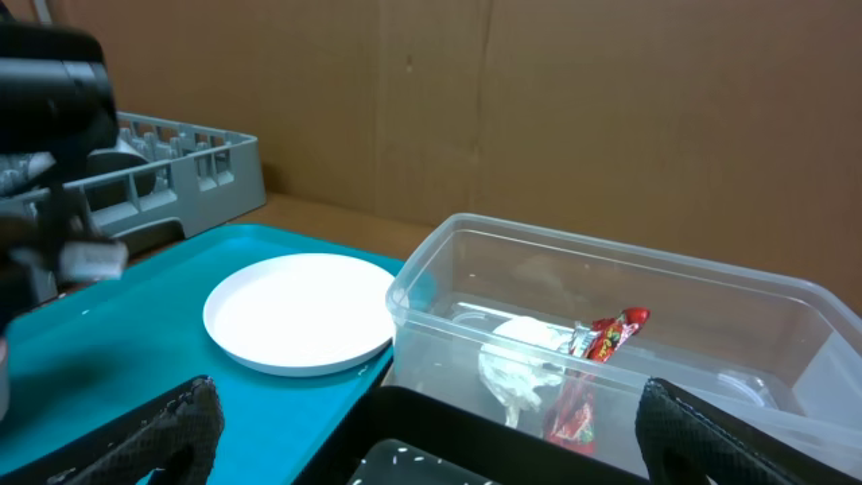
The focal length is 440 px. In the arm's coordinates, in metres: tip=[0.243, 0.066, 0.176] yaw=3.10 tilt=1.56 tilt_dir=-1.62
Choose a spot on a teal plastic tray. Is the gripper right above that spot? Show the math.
Teal plastic tray: at (115, 342)
Where the gripper would land: below the picture
Gap right in the picture ≈ -0.255 m
Gap up in the picture ≈ 0.228 m
Picture right, in the arm's axes = (cos(yaw), sin(yaw)) = (cos(3.10), sin(3.10)) = (-0.999, 0.042)
Picture up, in the arm's axes = (-sin(yaw), cos(yaw)) = (-0.042, -0.999)
Move = gap right * picture right + gap up * picture up = -0.255 * (-0.999, 0.042) + 0.228 * (-0.042, -0.999) = (0.245, -0.238) m
Target = tip + move = (0.243, 0.066) + (0.245, -0.238) = (0.488, -0.172) m
Distance to move = sqrt(0.245^2 + (-0.238)^2) = 0.342 m
Lined up (within 0.02 m)? 0.342 >= 0.02, so no
